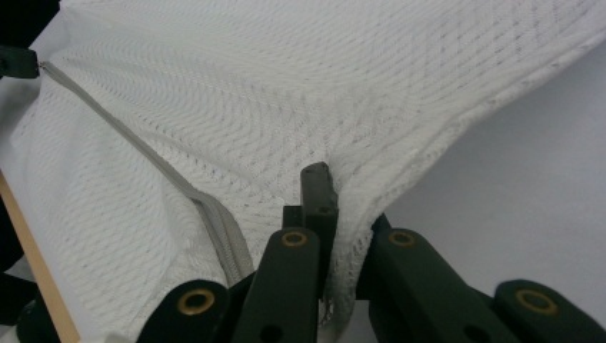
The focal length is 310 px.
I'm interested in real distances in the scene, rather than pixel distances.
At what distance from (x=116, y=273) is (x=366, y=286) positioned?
6.17 inches

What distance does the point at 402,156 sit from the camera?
0.093 m

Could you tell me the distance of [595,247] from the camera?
0.100 metres

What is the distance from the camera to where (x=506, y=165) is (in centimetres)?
11.8

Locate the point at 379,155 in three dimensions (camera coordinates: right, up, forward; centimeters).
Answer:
(2.4, 0.5, 9.8)

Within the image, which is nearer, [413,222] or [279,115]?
[413,222]

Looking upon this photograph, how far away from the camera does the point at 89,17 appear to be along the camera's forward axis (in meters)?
0.314

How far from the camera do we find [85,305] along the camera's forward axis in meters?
0.174

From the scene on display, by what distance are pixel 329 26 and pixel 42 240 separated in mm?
237

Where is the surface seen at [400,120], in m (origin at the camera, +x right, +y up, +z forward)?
(0.037, 0.019, 0.116)

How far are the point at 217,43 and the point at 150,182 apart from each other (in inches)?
4.13

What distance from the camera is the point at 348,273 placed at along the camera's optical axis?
7.9 cm

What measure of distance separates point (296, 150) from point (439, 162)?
0.201 ft

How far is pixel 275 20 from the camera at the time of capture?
206mm

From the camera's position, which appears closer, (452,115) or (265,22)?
(452,115)

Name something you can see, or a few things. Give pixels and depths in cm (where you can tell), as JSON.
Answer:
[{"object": "mesh bag", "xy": [358, 107]}, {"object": "zipper", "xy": [215, 222], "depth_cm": 14.6}]

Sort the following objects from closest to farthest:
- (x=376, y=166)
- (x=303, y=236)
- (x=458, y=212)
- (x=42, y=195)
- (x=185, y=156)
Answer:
(x=303, y=236) < (x=376, y=166) < (x=458, y=212) < (x=185, y=156) < (x=42, y=195)

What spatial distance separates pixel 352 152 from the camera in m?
0.113
